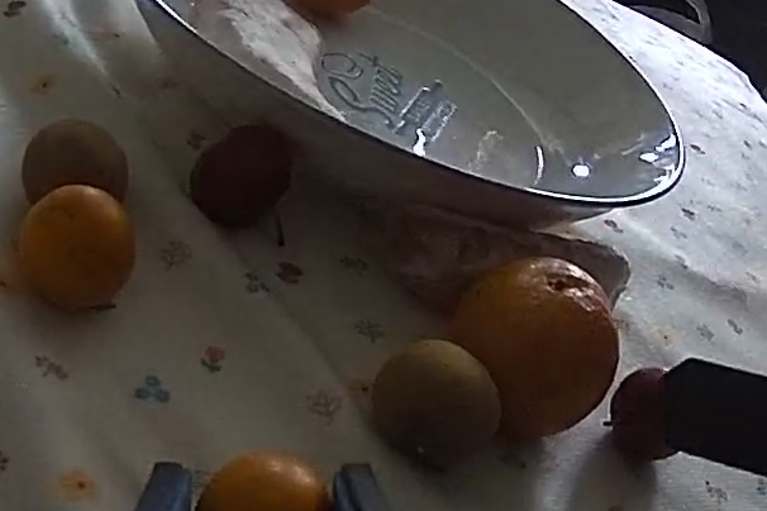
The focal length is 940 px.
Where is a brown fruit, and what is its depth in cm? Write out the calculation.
Position in the image: (71, 152)
Opposite edges: (21, 161), (125, 159)
Size in pixels = sqrt((125 - 21)^2 + (161 - 159)^2) = 104 px
Real size: about 2.4 cm
Depth = focal length * real size / size in pixels = 940 * 2.4 / 104 = 21.7 cm
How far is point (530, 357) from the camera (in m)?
0.200
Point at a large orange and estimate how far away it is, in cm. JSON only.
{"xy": [534, 323], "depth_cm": 20.1}
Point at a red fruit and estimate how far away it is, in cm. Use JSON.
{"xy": [641, 397], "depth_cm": 21.8}
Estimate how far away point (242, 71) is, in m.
0.224
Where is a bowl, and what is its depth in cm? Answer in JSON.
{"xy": [471, 94], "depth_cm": 34.2}
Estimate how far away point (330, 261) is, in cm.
24.2
